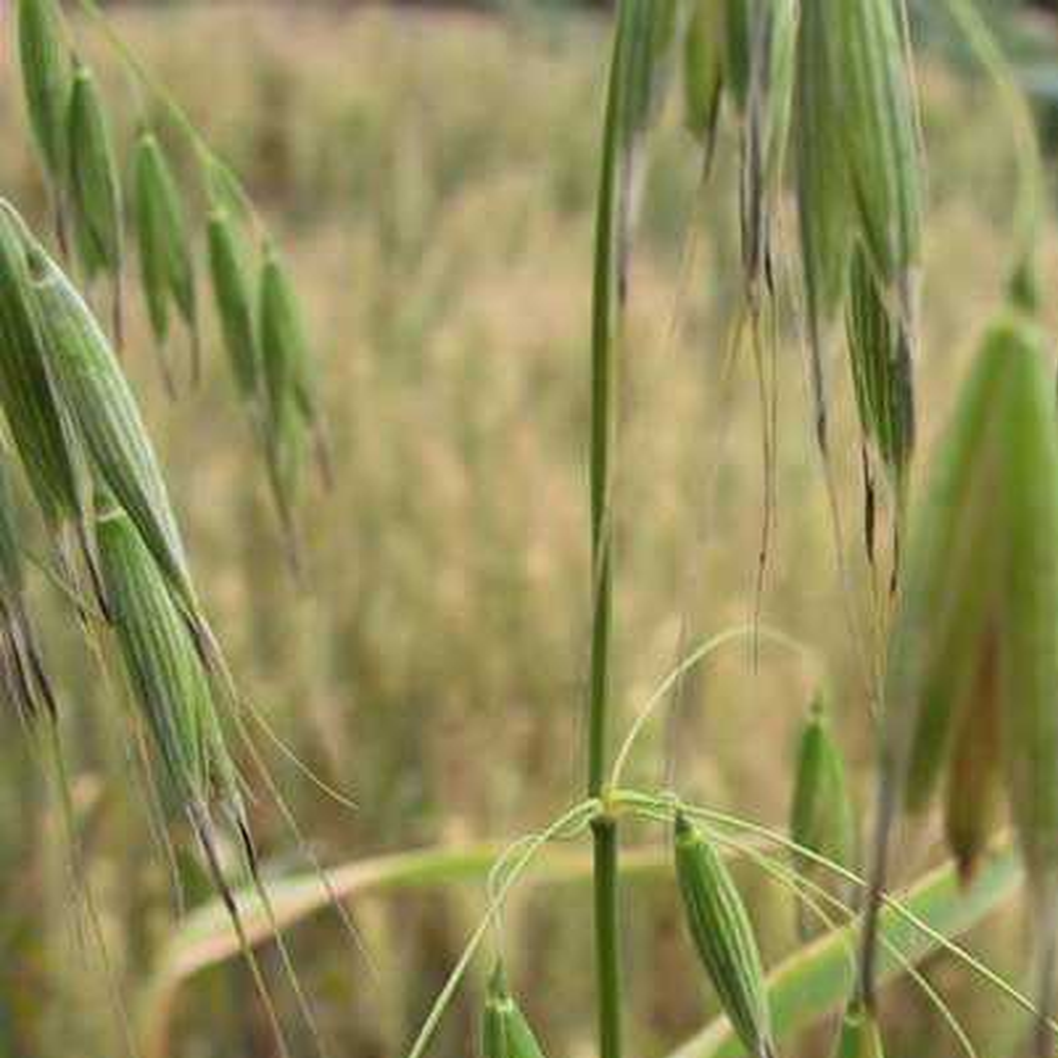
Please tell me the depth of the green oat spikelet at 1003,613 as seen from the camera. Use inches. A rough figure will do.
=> Its depth is about 4 inches.
